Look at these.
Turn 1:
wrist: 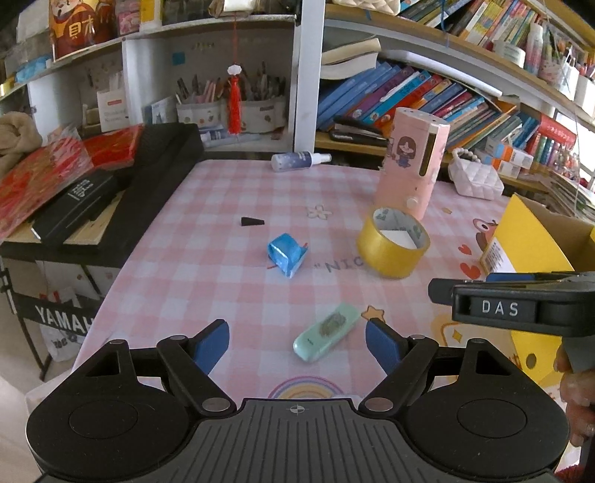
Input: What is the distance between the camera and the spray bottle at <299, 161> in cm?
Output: 49.4
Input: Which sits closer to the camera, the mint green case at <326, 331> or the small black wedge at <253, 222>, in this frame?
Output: mint green case
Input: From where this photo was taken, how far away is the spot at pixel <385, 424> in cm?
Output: 5.2
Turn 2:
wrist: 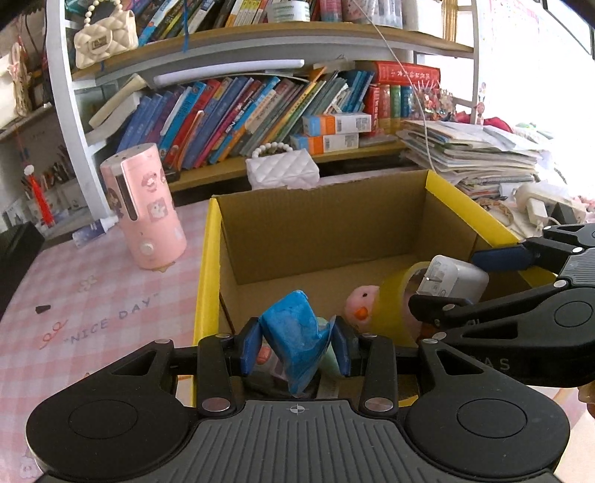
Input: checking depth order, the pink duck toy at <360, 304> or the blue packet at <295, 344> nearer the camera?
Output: blue packet
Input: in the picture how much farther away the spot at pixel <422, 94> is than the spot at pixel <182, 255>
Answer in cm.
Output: 16.8
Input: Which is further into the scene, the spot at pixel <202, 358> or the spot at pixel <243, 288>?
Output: spot at pixel <243, 288>
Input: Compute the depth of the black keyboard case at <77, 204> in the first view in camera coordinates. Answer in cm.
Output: 30.7
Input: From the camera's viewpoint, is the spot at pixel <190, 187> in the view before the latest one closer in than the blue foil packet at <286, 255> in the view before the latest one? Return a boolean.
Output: False
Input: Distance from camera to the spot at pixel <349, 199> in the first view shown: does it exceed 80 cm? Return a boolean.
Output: False
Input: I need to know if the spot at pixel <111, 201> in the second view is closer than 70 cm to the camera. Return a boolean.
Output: True
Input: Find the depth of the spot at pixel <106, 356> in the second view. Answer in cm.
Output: 24.4
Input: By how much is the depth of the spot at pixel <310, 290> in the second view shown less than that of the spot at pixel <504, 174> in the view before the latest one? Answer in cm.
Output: 24.0
